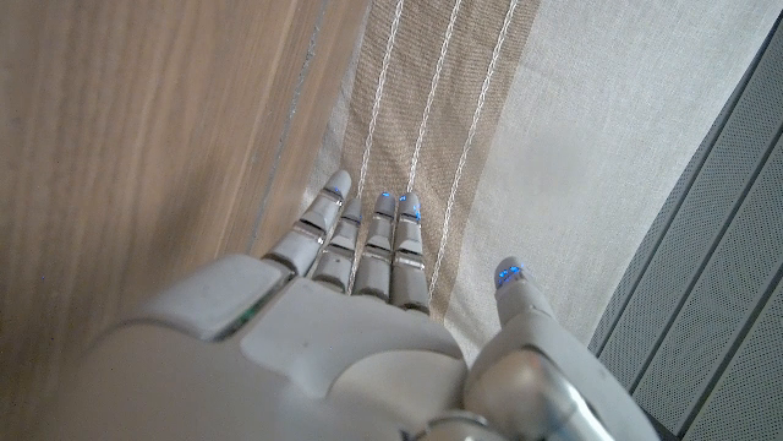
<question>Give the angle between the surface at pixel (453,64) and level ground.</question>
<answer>88 degrees</answer>
